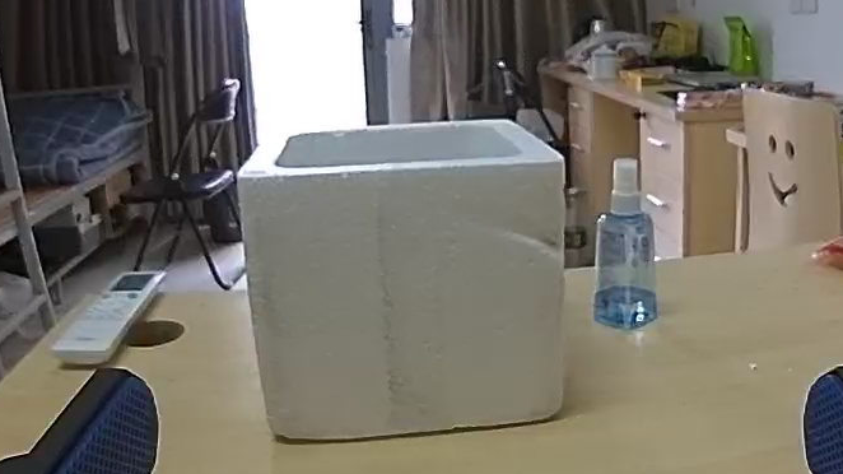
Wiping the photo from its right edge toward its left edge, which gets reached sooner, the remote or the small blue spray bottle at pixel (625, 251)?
The small blue spray bottle

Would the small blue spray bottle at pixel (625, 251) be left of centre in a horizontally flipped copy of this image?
Yes

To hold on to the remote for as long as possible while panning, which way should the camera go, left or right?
Left

